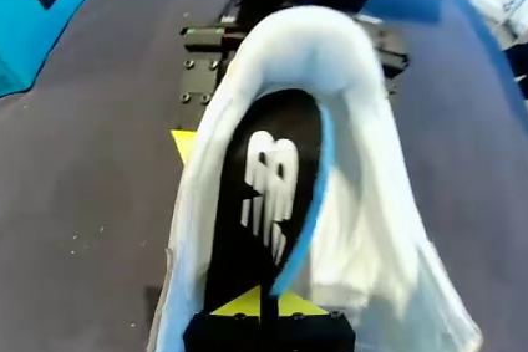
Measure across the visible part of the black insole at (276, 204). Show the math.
Real size ≈ 3.6 cm
Opposite edges: (219, 194), (308, 210)
Size in pixels = √((308 - 219)² + (210 - 194)²) = 90 px
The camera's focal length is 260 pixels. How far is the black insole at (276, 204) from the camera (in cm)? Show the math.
Depth = focal length · real size / size in pixels = 260 · 3.6 / 90 = 10.4 cm
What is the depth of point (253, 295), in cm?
10.2
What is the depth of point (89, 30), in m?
0.20
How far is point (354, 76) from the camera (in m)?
0.08
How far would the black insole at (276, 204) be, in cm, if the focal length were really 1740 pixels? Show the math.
Depth = focal length · real size / size in pixels = 1740 · 3.6 / 90 = 69.6 cm
